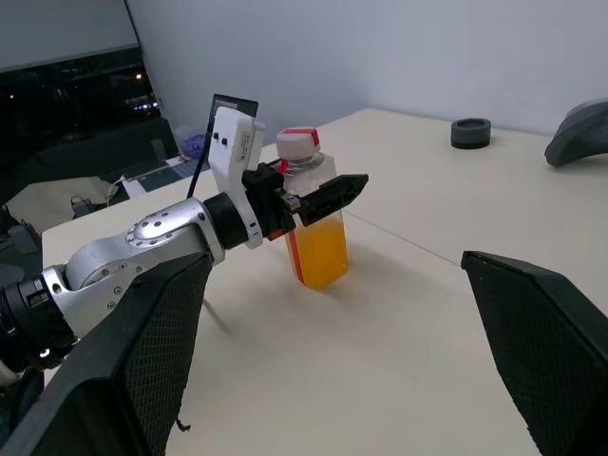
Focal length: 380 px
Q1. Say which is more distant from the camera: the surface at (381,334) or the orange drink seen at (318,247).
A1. the orange drink seen at (318,247)

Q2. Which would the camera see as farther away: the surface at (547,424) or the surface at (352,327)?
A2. the surface at (352,327)

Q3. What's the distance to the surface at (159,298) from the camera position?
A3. about 7 cm

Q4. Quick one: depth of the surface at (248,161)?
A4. about 27 cm

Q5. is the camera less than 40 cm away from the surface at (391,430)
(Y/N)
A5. Y

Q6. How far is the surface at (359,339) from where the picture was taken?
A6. about 31 cm

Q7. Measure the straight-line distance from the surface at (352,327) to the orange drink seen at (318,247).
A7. about 8 cm

